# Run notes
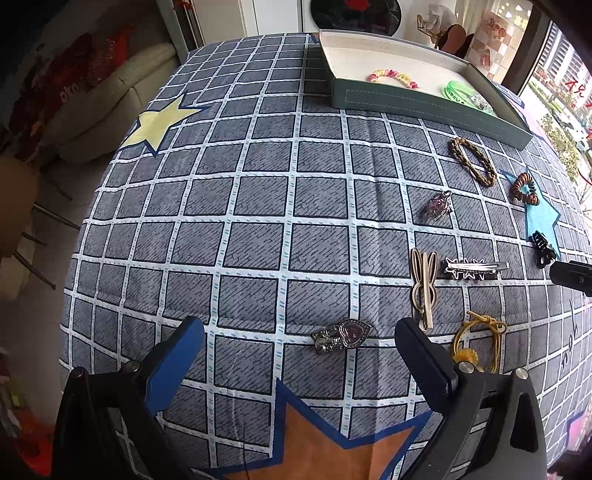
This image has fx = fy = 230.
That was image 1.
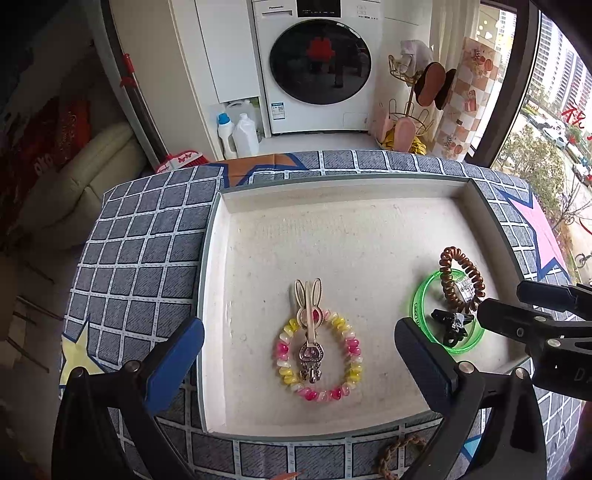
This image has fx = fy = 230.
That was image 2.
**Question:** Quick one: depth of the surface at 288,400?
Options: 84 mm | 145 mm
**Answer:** 145 mm

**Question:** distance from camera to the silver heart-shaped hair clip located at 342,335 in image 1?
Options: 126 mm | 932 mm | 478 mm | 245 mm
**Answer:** 126 mm

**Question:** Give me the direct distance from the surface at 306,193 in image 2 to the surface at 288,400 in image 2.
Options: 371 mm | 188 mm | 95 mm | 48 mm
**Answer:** 188 mm

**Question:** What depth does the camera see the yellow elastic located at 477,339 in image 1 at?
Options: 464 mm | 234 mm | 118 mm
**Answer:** 118 mm

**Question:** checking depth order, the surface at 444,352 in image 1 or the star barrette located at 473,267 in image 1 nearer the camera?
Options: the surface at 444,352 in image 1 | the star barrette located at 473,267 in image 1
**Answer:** the surface at 444,352 in image 1

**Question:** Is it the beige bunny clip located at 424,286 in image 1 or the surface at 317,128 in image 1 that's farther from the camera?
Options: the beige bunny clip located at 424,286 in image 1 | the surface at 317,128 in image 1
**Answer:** the surface at 317,128 in image 1

